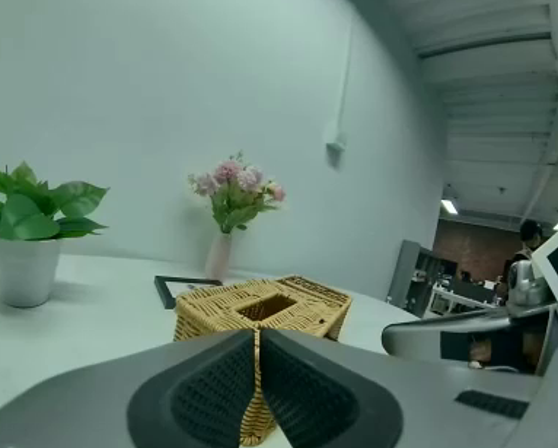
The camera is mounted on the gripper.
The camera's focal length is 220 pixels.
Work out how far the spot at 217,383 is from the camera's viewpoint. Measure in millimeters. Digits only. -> 73
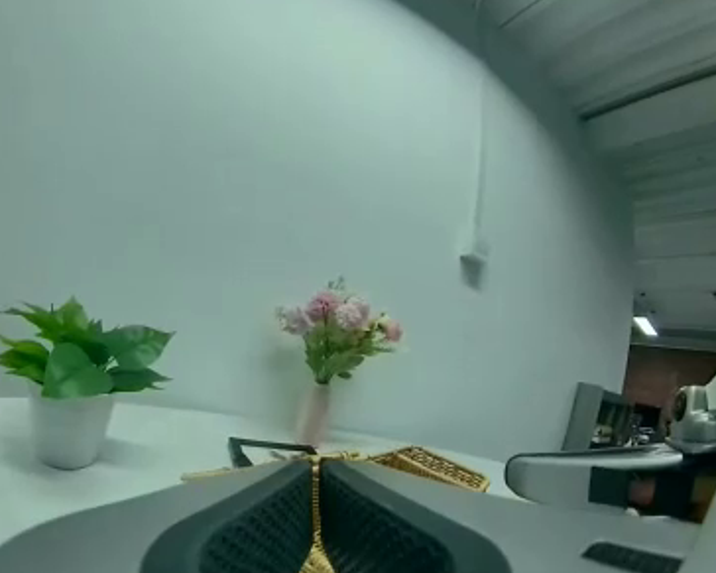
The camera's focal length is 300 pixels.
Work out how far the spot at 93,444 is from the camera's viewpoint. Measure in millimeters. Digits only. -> 228
